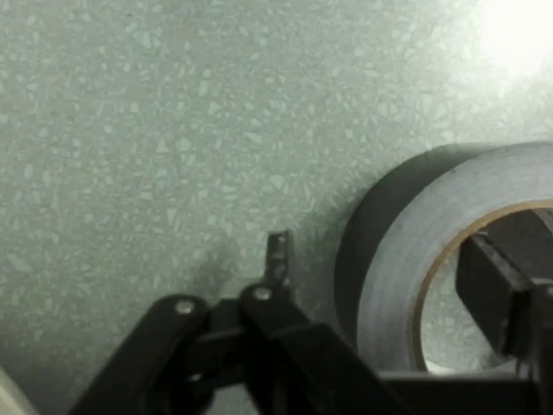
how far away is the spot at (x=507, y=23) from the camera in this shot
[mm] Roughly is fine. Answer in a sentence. The estimated depth of the spot at (x=507, y=23) from the camera is 194 millimeters.
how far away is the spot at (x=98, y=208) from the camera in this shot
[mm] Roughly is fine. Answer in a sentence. The estimated depth of the spot at (x=98, y=208) from the camera is 199 millimeters.
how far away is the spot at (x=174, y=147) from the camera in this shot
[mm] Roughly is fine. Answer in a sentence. The estimated depth of the spot at (x=174, y=147) from the camera is 197 millimeters.
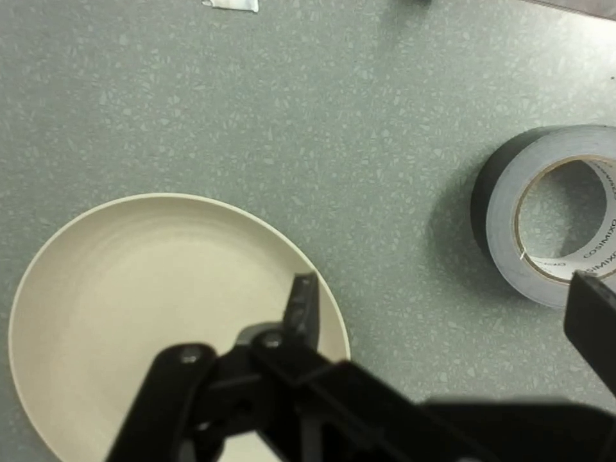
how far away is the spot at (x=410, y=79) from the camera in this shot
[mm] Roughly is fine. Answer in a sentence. The estimated depth of the spot at (x=410, y=79) from the camera is 323 millimeters.
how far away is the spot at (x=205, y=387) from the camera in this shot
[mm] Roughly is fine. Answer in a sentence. The estimated depth of the spot at (x=205, y=387) from the camera is 103 millimeters.
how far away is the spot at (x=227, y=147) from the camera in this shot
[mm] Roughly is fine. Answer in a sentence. The estimated depth of the spot at (x=227, y=147) from the camera is 352 millimeters.
